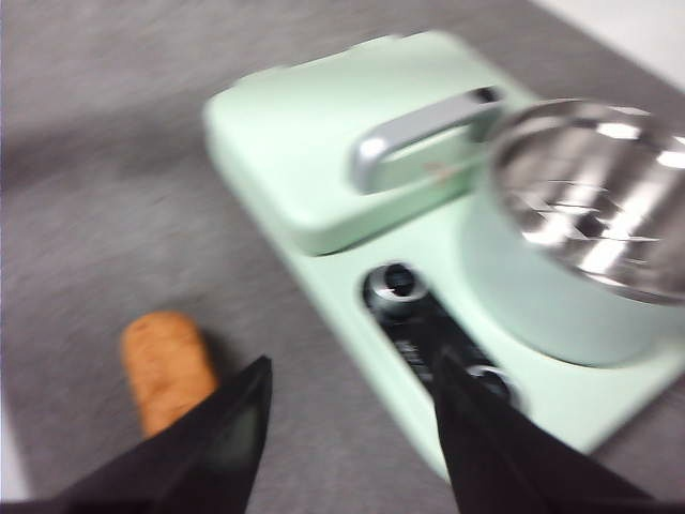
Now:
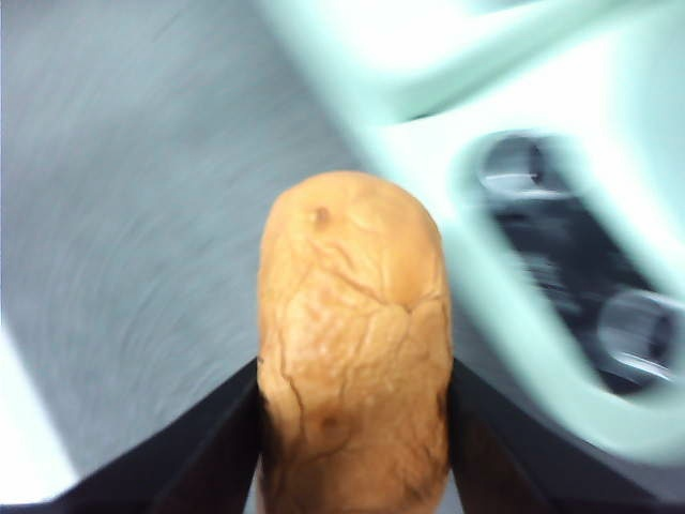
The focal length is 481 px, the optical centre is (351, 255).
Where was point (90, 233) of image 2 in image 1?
[85, 330]
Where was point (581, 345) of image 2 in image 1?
[434, 401]
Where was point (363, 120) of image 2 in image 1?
[296, 254]
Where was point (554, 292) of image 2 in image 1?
[416, 365]
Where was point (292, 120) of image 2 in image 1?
[250, 259]
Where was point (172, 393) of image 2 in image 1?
hidden
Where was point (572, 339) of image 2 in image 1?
[427, 397]
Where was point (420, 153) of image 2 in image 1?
[331, 274]
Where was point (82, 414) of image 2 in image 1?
[51, 470]
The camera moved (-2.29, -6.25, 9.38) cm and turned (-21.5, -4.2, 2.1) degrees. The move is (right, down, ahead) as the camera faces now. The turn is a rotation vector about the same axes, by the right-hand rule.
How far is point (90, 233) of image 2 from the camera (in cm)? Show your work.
Match in image 1: (85, 330)
Lens distortion: small
Without the rotation = (85, 330) rotated by (21.5, 4.2, -2.1) degrees = (127, 157)
Shift in y = 157 - 233 = -76 px
Pixels from centre = 157 - 255 = -98 px
Depth = (focal length * move down - pixels from centre * move ahead) / shift = (481 * (-6.25) - (-98) * 9.38) / (-76) = (-3006.25 - (-919.24)) / (-76) = -2087.01 / (-76) = 27.5 cm
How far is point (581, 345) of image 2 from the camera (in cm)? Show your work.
Match in image 1: (434, 401)
Lens distortion: small
Without the rotation = (434, 401) rotated by (21.5, 4.2, -2.1) degrees = (469, 213)
Shift in y = 213 - 345 = -132 px
Pixels from centre = 213 - 255 = -42 px
Depth = (focal length * move down - pixels from centre * move ahead) / shift = (481 * (-6.25) - (-42) * 9.38) / (-132) = (-3006.25 - (-393.96)) / (-132) = -2612.29 / (-132) = 19.8 cm
